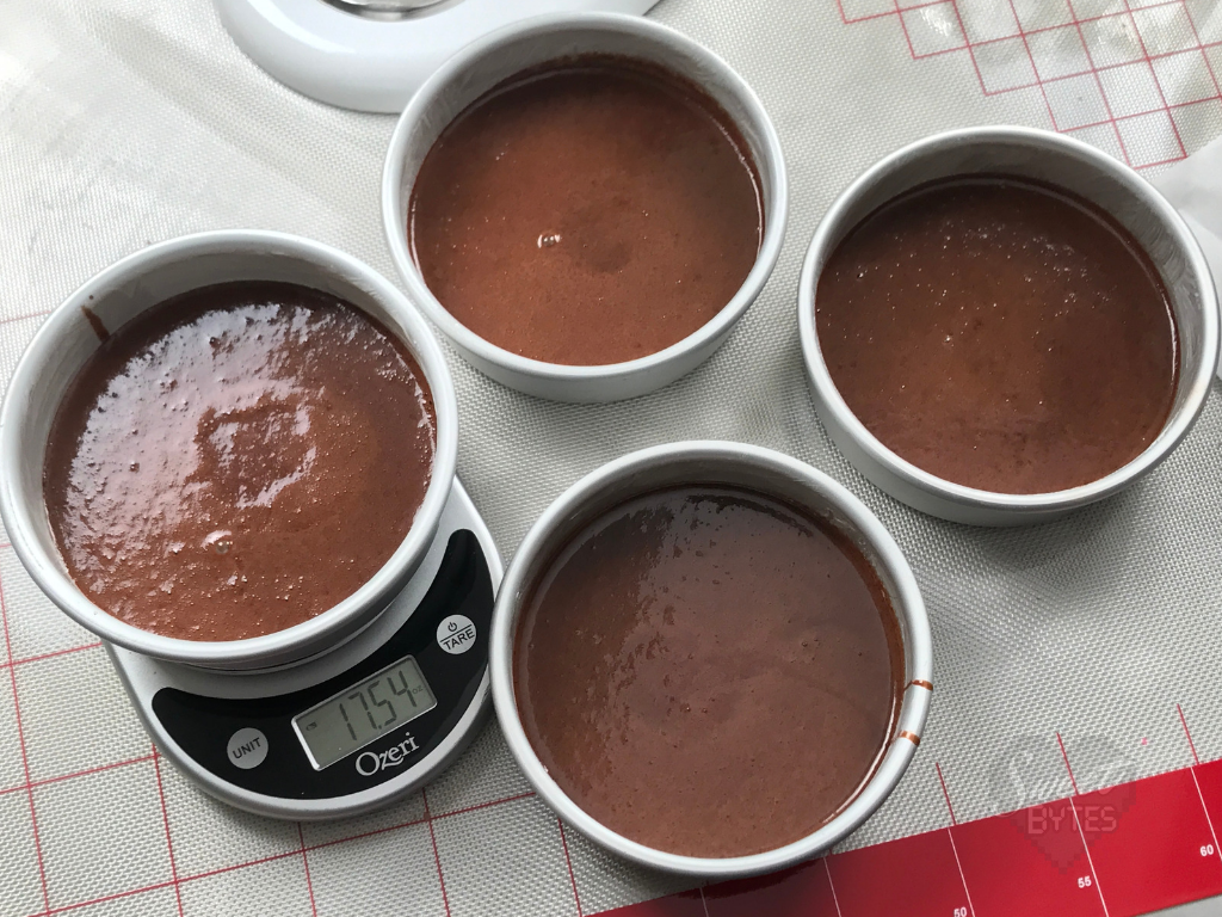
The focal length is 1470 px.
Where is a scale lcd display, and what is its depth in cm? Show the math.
Position in the image: (364, 713)
Edges: (303, 745), (424, 679)
Size in pixels = sqrt((424 - 303)^2 + (745 - 679)^2) = 138 px
True size: about 5.3 cm
Depth = focal length * true size / size in pixels = 1470 * 5.3 / 138 = 56.5 cm
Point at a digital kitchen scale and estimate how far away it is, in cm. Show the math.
Position in the image: (341, 695)
Edges: (184, 771), (492, 621)
Size in pixels = sqrt((492 - 184)^2 + (771 - 621)^2) = 343 px
True size: about 13.2 cm
Depth = focal length * true size / size in pixels = 1470 * 13.2 / 343 = 56.6 cm
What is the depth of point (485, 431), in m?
0.61
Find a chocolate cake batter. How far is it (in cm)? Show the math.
Position in the image: (708, 670)
Edges: (517, 652), (899, 693)
Size in pixels = sqrt((899 - 517)^2 + (693 - 652)^2) = 384 px
True size: about 14.6 cm
Depth = focal length * true size / size in pixels = 1470 * 14.6 / 384 = 55.9 cm
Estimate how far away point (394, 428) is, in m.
0.55
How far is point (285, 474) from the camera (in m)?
0.55
